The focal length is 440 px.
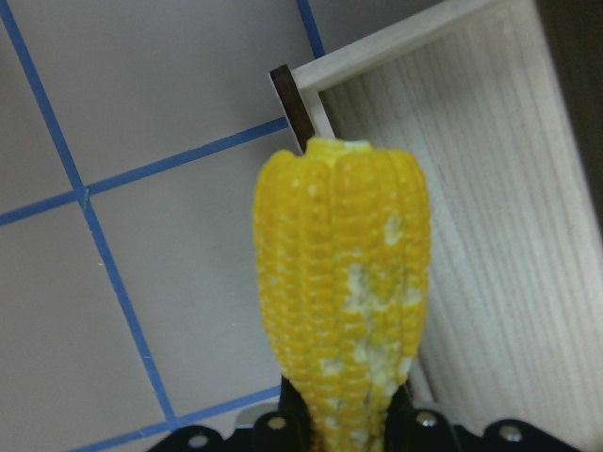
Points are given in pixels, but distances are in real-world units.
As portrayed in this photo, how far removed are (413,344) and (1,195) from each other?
1.345 feet

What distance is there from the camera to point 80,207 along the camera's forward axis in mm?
395

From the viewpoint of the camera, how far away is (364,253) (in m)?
0.11

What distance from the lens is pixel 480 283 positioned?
289mm

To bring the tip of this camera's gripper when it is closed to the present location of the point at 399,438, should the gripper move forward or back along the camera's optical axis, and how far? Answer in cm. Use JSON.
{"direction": "back", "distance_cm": 4.7}

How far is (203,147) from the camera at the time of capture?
390 mm

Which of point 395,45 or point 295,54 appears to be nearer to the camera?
point 395,45

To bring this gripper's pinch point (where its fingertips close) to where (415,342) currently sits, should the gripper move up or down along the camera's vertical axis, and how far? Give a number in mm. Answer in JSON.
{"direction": "up", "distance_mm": 25}

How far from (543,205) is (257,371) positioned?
288 millimetres

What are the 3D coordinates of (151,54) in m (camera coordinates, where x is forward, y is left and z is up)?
(0.378, 0.132, 0.151)

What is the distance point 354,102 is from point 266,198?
0.569 feet

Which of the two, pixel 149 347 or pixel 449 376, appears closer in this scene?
pixel 449 376

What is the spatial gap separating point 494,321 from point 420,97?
15.6cm

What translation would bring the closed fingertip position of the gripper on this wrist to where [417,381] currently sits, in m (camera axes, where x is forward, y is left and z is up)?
(0.120, -0.061, -0.041)

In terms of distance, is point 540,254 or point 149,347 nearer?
point 540,254

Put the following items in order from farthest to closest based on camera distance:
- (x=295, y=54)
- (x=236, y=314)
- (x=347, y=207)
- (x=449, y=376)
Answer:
(x=236, y=314), (x=295, y=54), (x=449, y=376), (x=347, y=207)

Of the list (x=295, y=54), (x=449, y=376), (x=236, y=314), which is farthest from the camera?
(x=236, y=314)

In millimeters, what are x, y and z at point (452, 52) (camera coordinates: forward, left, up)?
(263, -90, 106)

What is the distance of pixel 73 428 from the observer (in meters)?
0.43

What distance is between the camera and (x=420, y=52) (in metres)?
0.26

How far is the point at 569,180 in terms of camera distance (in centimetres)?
27.6

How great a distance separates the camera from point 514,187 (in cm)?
27.8

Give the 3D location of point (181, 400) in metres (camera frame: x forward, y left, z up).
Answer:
(0.425, 0.119, -0.168)

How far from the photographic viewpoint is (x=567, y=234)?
0.28 m

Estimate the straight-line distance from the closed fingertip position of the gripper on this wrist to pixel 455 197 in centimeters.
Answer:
16.5

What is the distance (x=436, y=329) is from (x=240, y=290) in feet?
0.62

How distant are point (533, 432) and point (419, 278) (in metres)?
0.04
